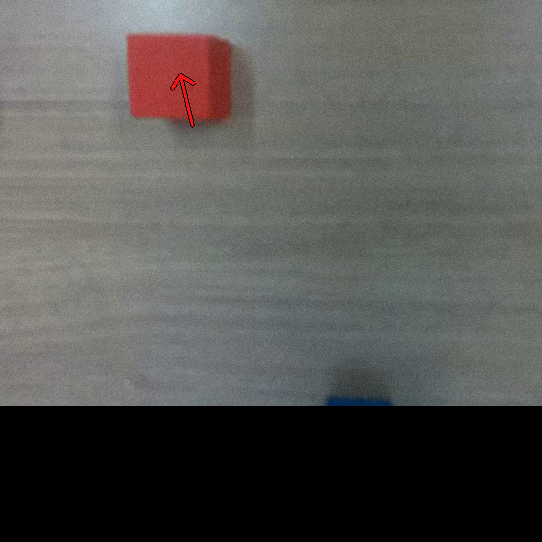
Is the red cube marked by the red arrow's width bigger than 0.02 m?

yep

